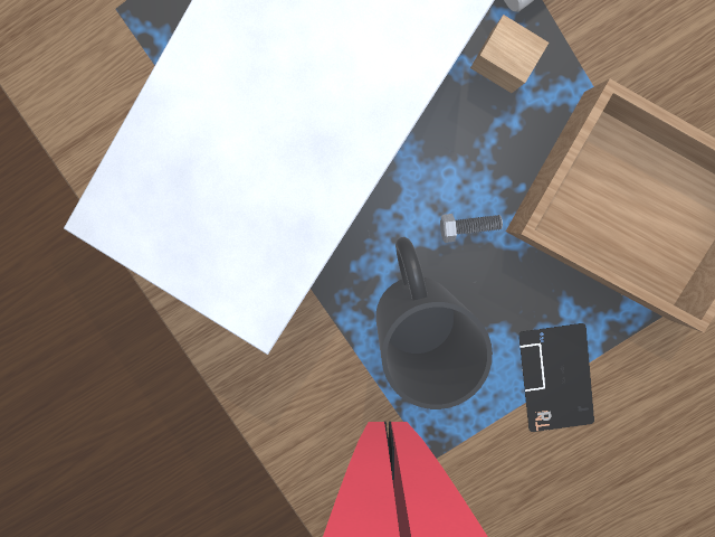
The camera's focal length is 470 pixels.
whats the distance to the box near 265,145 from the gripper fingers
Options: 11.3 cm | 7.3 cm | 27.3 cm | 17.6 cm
17.6 cm

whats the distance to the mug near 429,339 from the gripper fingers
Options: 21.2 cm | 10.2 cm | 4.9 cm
21.2 cm

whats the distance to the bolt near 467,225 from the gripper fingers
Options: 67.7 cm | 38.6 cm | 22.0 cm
22.0 cm

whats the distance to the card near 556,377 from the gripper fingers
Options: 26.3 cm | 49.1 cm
26.3 cm

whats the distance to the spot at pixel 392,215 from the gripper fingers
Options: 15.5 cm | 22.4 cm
22.4 cm

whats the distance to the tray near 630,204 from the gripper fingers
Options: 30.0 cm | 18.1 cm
30.0 cm

